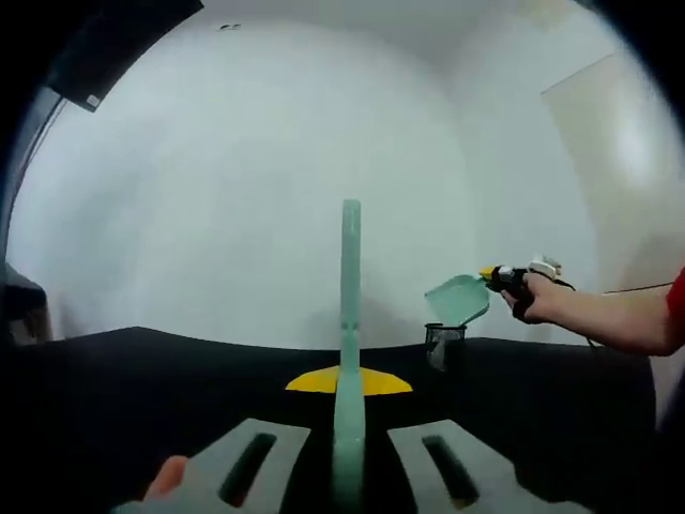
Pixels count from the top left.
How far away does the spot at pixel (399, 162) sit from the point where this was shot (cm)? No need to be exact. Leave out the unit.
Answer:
75
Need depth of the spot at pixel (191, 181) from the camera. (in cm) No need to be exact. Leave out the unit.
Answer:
50
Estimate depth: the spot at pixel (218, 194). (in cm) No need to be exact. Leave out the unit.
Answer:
53
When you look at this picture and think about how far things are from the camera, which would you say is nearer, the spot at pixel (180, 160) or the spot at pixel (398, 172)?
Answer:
spot at pixel (180, 160)
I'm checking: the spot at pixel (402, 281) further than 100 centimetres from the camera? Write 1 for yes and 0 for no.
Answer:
0
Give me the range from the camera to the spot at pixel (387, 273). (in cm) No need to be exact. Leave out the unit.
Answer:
68
